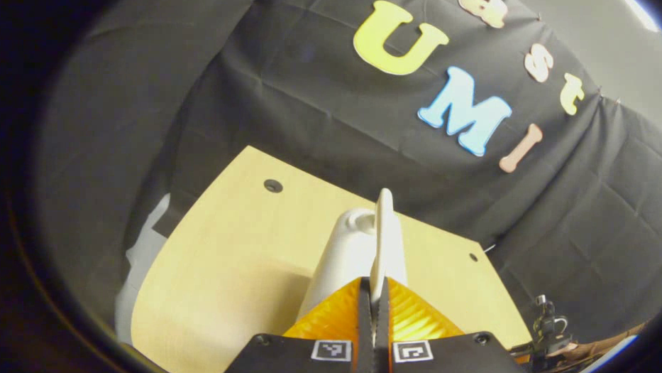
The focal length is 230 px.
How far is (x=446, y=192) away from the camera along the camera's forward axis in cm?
106.0

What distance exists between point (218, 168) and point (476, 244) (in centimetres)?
154.5

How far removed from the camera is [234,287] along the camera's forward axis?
405mm

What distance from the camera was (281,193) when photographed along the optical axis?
73.9 cm

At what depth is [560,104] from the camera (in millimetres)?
768

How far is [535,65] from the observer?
27.22 inches

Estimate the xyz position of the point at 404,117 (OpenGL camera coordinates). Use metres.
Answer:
(0.317, 0.346, -0.918)

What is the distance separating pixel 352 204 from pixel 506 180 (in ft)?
3.09

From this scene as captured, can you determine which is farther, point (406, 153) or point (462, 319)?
point (406, 153)

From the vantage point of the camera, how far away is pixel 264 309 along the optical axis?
39.4 cm

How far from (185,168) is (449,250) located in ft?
4.88

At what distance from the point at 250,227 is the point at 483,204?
1207 millimetres

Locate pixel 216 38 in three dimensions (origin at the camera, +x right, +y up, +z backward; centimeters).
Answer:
(-58.5, 74.7, -74.5)

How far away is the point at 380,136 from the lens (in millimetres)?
959

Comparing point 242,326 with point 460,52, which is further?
point 460,52

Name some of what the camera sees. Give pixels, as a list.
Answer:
- suitcase [384, 235]

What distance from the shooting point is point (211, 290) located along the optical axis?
1.204ft

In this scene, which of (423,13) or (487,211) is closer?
(423,13)
